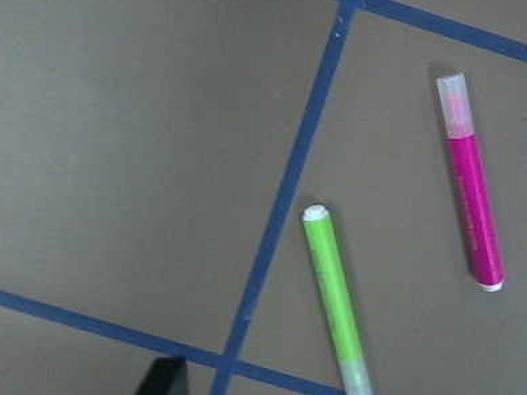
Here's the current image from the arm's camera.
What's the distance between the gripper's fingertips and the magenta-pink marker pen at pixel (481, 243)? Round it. About 9 in from the magenta-pink marker pen at pixel (481, 243).
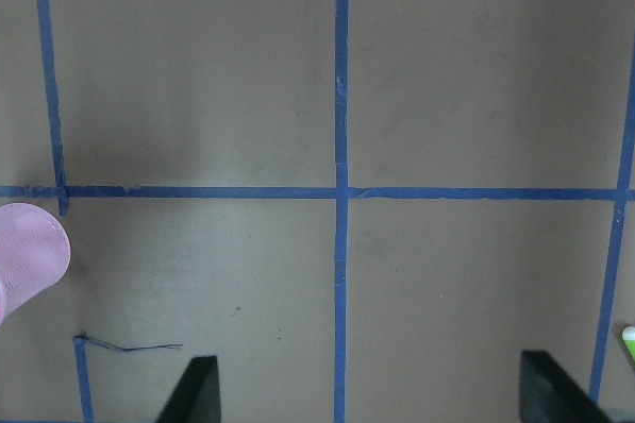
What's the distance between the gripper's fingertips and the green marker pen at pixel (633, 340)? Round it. About 15 in from the green marker pen at pixel (633, 340).
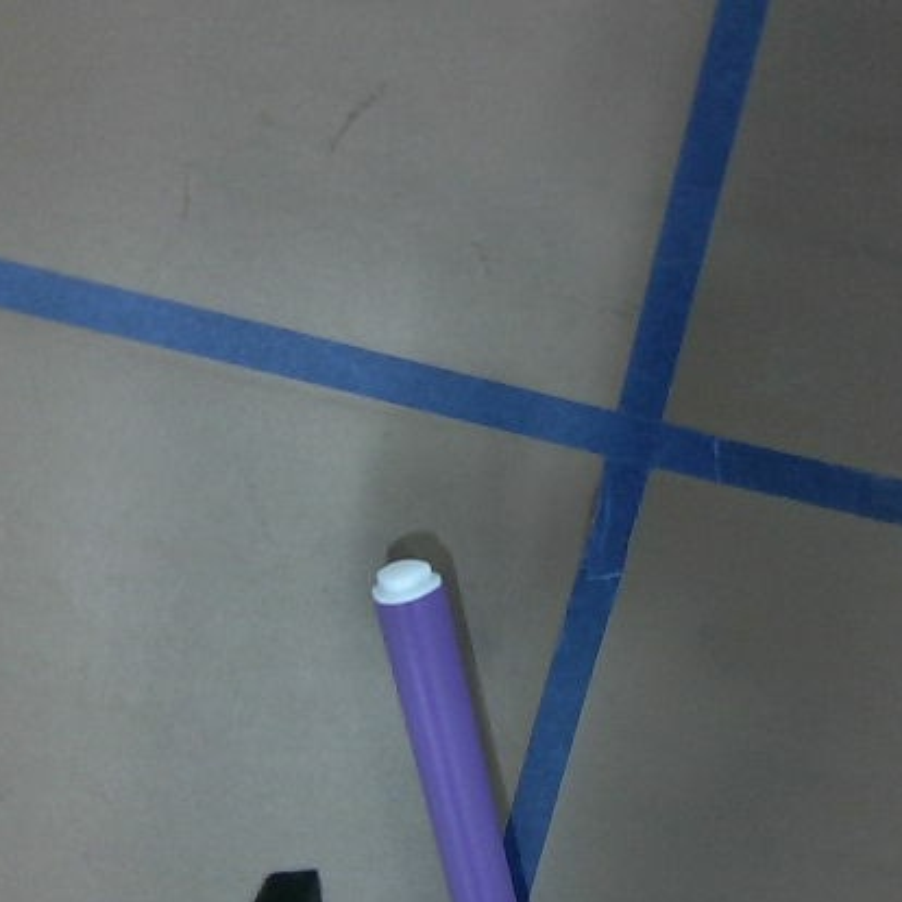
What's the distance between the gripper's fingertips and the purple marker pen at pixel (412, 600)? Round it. About 3 in from the purple marker pen at pixel (412, 600).
